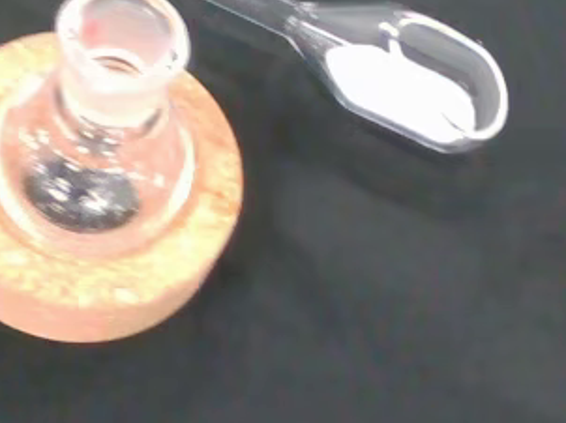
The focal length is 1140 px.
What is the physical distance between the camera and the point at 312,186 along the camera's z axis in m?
0.342

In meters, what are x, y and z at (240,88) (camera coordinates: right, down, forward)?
(-0.013, -0.037, 0.349)

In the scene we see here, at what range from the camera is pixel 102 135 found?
25.9cm

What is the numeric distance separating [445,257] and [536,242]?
0.108ft

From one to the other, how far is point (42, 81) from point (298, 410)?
11.1cm

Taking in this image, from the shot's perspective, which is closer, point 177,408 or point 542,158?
point 177,408

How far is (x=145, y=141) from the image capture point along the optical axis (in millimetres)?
269

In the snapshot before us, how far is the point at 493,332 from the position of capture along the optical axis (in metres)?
0.340

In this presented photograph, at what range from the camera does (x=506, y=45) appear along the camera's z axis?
385mm

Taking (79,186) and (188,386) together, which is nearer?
(79,186)

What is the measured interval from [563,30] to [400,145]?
3.21 inches

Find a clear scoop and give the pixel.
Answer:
(385, 72)

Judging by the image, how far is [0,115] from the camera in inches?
11.34

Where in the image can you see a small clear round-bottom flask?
(104,115)

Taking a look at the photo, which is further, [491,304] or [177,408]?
[491,304]

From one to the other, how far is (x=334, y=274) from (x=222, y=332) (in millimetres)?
39

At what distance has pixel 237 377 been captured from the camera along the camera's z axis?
312 millimetres

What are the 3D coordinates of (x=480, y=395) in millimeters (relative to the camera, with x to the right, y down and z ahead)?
(58, 54, 330)

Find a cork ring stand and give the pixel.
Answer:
(75,266)

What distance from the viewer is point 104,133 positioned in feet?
0.847
